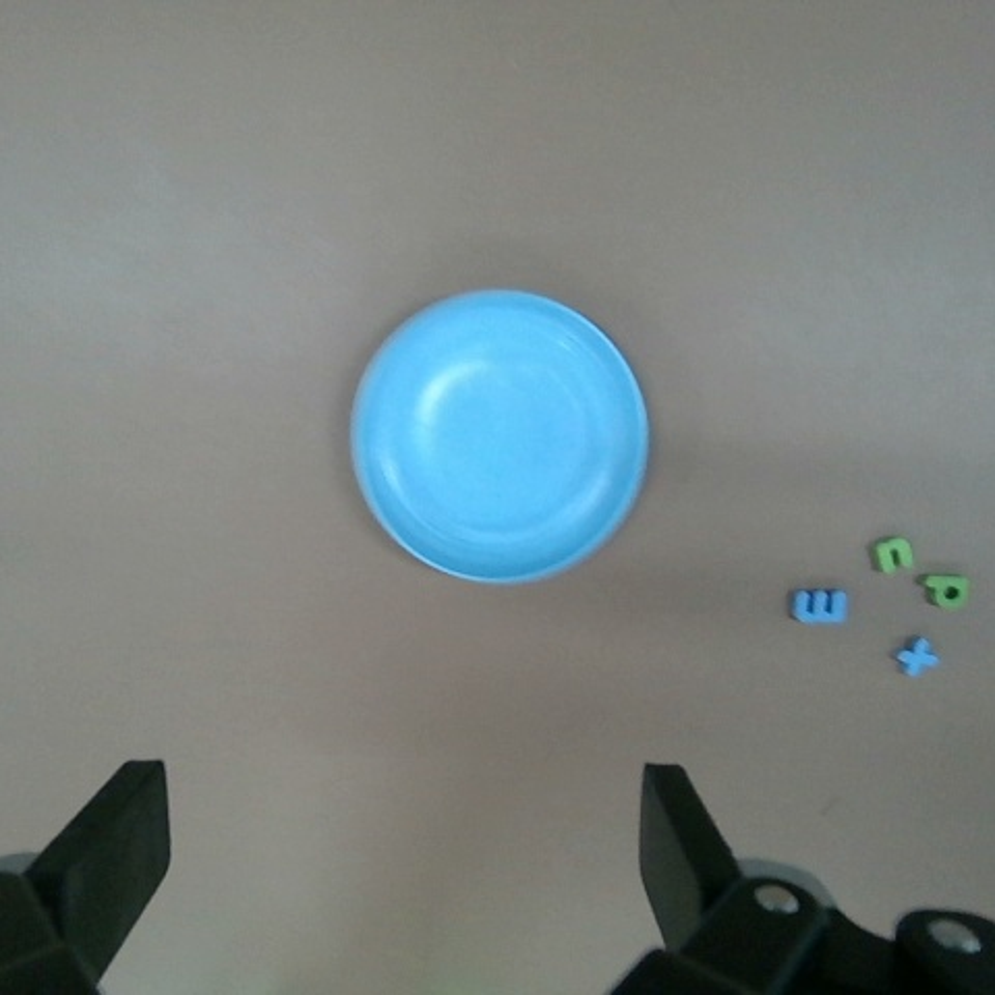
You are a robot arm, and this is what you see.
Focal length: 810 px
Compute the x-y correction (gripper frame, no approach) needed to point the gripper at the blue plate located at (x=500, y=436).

Right by 0.042 m, up by 0.076 m.

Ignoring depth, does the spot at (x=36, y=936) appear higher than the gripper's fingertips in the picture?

No.

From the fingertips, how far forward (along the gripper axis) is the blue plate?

0.415 m.

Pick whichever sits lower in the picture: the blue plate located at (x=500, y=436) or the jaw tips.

The jaw tips.

